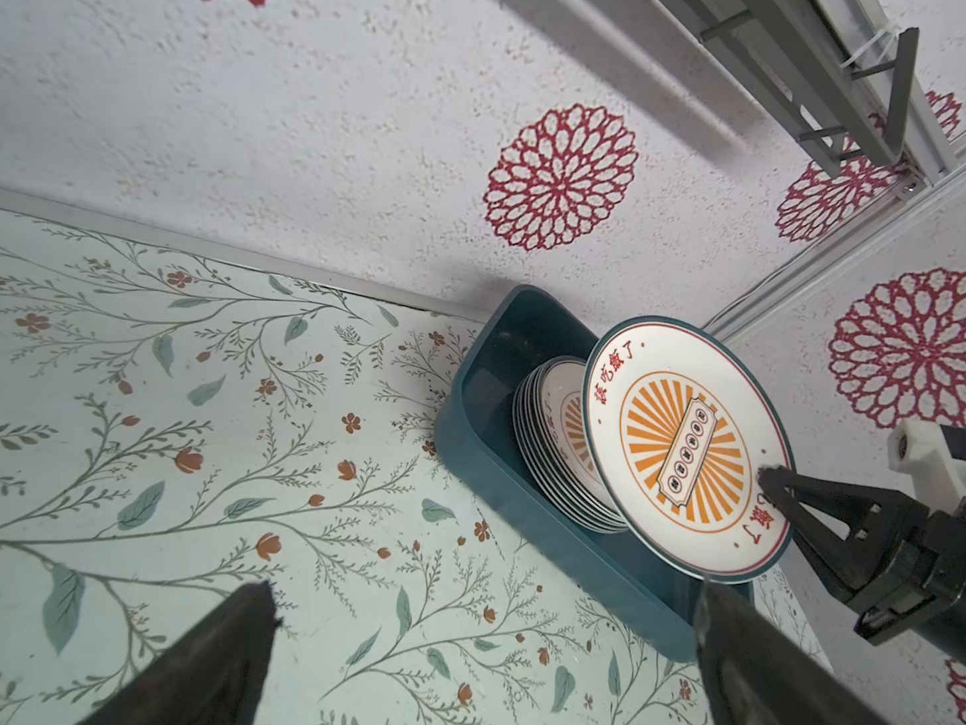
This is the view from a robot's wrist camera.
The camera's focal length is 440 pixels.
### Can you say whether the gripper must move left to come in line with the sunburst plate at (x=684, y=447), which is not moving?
No

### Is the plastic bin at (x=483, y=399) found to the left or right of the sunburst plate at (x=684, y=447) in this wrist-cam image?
left

